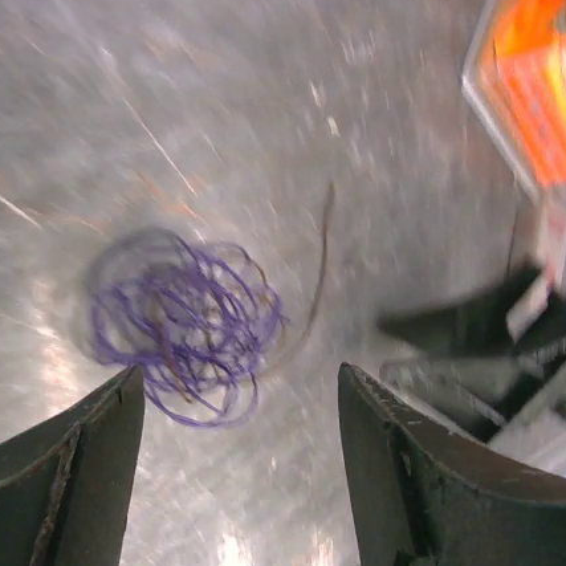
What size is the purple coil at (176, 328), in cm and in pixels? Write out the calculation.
Actual size ≈ 9.5 cm
Endpoints: (152, 400), (207, 242)
Size in the image = sqrt((207 - 152)^2 + (400 - 242)^2) = 167 px
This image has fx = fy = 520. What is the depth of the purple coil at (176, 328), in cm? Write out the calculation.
Depth = focal length * actual size / size in the image = 520 * 9.5 / 167 = 29.6 cm
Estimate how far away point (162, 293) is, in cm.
28.8
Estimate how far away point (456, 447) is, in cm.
8.8
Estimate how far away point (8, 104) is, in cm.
22.9
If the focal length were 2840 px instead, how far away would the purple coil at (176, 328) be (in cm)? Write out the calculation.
Depth = focal length * actual size / size in the image = 2840 * 9.5 / 167 = 161.6 cm
